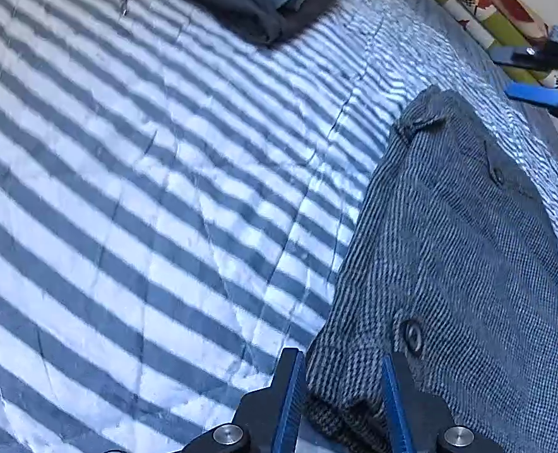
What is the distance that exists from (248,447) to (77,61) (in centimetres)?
27.4

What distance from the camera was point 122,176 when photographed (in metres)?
0.211

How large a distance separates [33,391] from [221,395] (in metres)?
0.091

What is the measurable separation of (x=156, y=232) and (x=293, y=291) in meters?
0.087

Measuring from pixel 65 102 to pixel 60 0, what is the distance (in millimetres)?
140

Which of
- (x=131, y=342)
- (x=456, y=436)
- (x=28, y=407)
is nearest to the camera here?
(x=456, y=436)

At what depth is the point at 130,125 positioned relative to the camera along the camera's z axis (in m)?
0.233

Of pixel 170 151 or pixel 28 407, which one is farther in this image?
pixel 170 151

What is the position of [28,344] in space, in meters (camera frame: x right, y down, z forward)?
(-0.115, 0.049, 0.141)

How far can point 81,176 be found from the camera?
198mm

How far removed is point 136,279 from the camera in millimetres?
185

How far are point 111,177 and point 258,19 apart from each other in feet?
0.737

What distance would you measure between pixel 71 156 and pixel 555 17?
222.1 centimetres

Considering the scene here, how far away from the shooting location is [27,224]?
0.553 feet

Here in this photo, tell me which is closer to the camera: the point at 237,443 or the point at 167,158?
the point at 237,443

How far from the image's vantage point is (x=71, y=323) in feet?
0.516

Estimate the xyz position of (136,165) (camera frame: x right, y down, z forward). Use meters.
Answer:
(-0.086, -0.037, 0.220)

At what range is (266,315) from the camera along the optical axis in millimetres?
211

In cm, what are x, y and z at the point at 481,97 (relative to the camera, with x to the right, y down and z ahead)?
(45.9, -31.3, 77.7)

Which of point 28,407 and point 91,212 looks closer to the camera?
point 28,407

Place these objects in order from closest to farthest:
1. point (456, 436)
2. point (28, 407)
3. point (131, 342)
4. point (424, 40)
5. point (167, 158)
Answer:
point (456, 436), point (28, 407), point (131, 342), point (167, 158), point (424, 40)

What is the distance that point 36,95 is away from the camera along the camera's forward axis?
0.678ft

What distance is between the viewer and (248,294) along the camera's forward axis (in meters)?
0.212
